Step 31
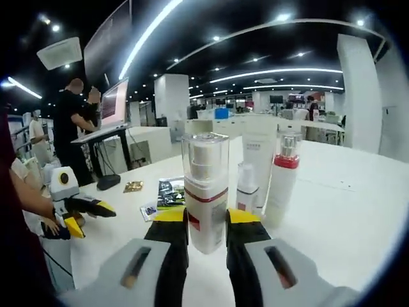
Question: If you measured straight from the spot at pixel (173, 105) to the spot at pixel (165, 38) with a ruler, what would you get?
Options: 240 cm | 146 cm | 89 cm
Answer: 240 cm

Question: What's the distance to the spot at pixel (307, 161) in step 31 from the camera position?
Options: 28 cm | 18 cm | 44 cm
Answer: 44 cm

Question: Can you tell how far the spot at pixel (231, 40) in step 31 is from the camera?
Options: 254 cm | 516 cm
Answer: 254 cm

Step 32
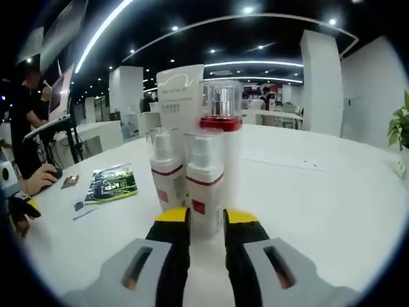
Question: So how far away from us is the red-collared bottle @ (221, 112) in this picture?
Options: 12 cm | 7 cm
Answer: 12 cm

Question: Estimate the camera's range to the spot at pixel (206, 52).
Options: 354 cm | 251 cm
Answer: 354 cm

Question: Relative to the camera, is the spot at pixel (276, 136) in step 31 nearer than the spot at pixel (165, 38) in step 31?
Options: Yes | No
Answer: Yes

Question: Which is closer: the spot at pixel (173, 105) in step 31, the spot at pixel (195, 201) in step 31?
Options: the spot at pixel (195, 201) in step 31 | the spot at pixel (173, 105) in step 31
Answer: the spot at pixel (195, 201) in step 31

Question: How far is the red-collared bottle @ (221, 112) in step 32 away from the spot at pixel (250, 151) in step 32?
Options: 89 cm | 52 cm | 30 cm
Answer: 30 cm

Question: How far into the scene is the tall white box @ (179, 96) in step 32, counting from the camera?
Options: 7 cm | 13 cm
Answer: 13 cm

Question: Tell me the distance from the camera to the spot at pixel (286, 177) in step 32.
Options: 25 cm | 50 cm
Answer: 25 cm

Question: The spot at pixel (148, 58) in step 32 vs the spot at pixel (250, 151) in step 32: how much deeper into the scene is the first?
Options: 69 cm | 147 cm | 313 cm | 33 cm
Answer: 313 cm

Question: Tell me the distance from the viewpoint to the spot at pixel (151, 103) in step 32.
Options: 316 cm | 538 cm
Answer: 316 cm

